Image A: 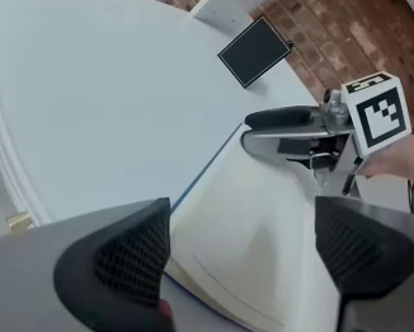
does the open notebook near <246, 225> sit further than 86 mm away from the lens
yes

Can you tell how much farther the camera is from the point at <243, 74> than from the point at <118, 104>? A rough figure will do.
That's about 183 mm.

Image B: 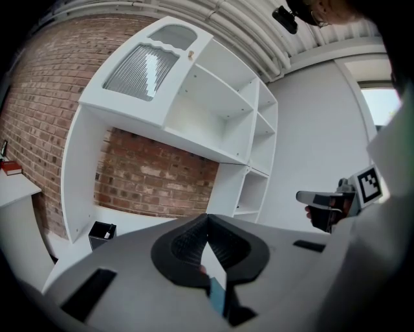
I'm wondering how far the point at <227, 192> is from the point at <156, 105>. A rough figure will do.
Around 516 mm, point to point.

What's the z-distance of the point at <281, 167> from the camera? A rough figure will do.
847 mm or so.

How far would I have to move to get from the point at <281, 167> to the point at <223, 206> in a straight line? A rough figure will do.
Around 755 mm.

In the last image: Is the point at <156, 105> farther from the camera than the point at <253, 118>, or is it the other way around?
Probably the point at <253, 118>.

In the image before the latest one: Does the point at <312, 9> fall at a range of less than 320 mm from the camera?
no

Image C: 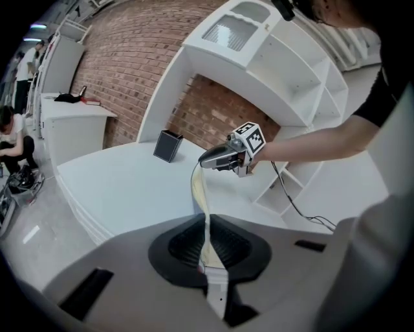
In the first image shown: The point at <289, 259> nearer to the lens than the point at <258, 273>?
no

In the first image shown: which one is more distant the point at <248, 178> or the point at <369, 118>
I'd go with the point at <248, 178>.

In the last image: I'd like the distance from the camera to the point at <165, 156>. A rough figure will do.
I'd estimate 417 mm.

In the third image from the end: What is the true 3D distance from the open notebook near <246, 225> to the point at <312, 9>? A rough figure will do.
The distance is about 657 mm.

